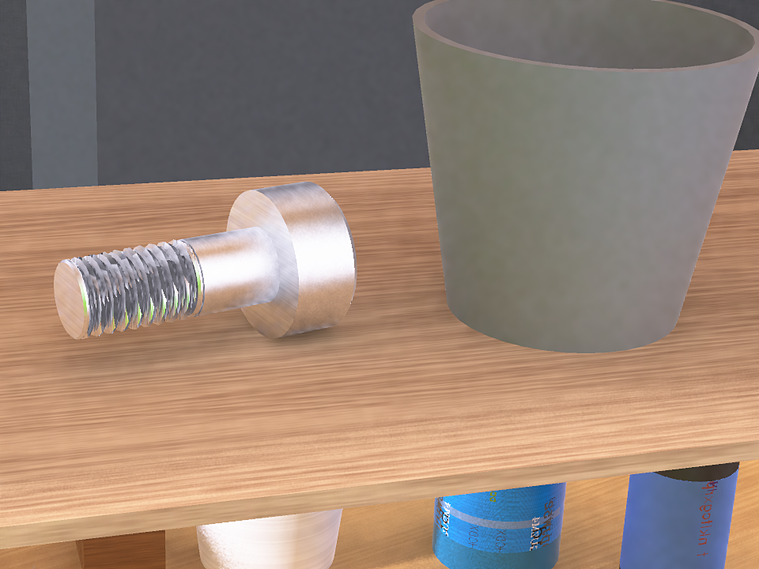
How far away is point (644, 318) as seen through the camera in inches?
16.53

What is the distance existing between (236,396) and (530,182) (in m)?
0.087

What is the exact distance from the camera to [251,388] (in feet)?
1.286

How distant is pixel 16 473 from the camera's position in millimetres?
349

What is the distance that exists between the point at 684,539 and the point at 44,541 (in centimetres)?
39.5

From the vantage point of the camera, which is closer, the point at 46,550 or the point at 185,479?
the point at 185,479

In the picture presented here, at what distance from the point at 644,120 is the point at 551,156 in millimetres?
23

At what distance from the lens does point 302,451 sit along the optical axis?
0.364 metres

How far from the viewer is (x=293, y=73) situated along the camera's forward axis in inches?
59.73

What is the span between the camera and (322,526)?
2.295 feet

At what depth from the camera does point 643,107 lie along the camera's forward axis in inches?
15.11

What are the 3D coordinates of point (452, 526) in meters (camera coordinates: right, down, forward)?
(0.032, 0.106, 0.717)

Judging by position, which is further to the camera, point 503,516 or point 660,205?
point 503,516

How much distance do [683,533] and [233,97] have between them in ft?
2.943

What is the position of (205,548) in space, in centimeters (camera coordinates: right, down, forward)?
(-7.5, 11.4, 70.9)

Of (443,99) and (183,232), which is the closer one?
(443,99)

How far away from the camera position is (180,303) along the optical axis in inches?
15.58
